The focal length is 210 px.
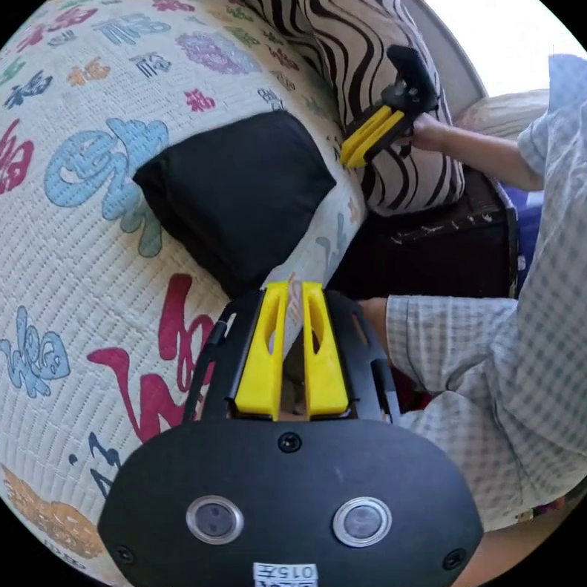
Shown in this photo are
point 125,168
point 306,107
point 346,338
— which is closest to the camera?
point 346,338

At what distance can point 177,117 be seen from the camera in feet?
0.611

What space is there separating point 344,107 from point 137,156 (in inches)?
19.84

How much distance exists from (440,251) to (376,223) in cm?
20.9

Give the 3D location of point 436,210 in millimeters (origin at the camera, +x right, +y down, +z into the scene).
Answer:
(416, -234, 487)

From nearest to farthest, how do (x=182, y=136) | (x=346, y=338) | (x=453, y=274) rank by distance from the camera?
(x=346, y=338)
(x=182, y=136)
(x=453, y=274)

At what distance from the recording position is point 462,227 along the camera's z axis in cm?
41.8

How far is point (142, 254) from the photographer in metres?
0.177

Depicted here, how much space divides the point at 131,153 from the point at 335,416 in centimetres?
29.0

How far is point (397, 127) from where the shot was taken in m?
0.183

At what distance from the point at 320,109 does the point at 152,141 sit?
0.465m

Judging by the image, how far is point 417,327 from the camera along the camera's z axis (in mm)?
352

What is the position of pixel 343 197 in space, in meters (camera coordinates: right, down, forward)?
(0.110, -0.210, 0.422)

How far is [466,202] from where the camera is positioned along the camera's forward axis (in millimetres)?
440

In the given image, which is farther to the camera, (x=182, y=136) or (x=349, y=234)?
(x=349, y=234)

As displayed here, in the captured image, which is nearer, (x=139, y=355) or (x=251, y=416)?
(x=251, y=416)

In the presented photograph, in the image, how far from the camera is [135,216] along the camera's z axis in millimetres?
169

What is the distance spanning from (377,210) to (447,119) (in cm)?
36.1

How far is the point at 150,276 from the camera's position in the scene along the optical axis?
183mm

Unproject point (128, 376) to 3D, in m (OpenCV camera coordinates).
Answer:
(-0.164, 0.086, 0.160)

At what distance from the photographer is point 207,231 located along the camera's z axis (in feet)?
0.601

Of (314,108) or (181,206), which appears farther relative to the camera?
(314,108)
